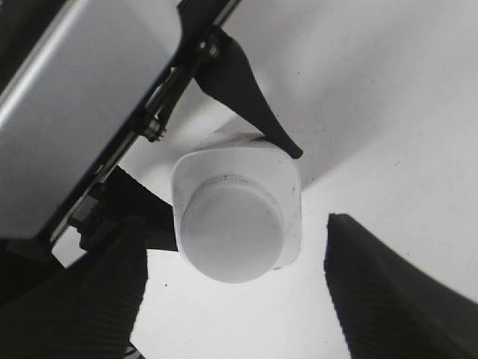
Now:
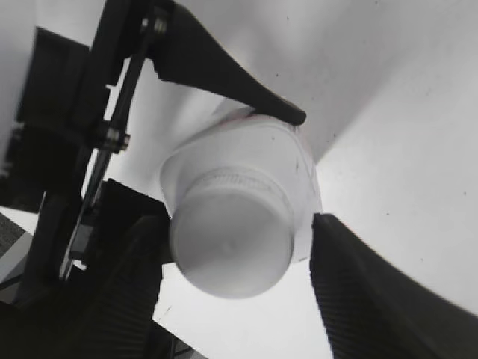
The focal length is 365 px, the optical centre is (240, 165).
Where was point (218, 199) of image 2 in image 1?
[232, 196]
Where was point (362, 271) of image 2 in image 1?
on the gripper
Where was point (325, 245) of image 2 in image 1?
on the gripper
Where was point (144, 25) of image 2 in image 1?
[201, 47]
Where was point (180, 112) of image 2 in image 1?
[186, 124]
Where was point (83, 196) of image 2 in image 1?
[97, 172]
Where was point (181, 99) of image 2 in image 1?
[188, 115]
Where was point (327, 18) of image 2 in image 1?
[330, 82]
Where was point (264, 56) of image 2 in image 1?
[272, 97]
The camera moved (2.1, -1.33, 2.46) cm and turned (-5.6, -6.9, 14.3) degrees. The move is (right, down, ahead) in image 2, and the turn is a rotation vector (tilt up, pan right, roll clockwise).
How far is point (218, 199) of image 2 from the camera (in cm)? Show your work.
Match in image 1: (232, 196)
Lens distortion: small
Corrected for the turn = (232, 196) rotated by (5.6, 6.9, -14.3) degrees = (279, 156)
Shift in x = 279 - 218 = 61 px
Pixels from centre = 279 - 240 = 39 px
Depth = (focal length * move right - pixels from centre * move ahead) / shift = (365 * 2.1 - 39 * 2.46) / 61 = (766.5 - 95.94) / 61 = 670.56 / 61 = 11.0 cm
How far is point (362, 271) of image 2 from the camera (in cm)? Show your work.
Match in image 1: it moves with the camera, so can't triangulate
Estimated depth ≈ 8.4 cm
